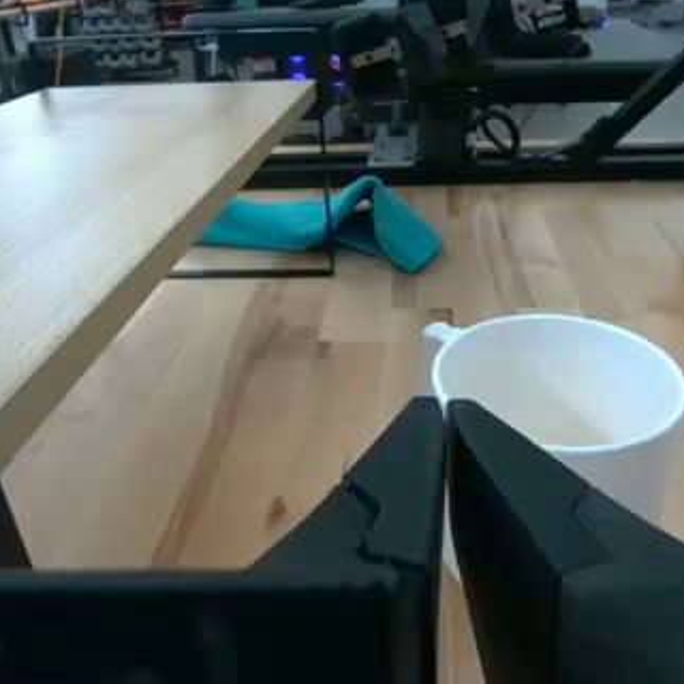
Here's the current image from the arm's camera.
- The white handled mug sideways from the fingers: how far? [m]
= right: 0.068
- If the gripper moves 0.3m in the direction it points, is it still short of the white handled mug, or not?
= no
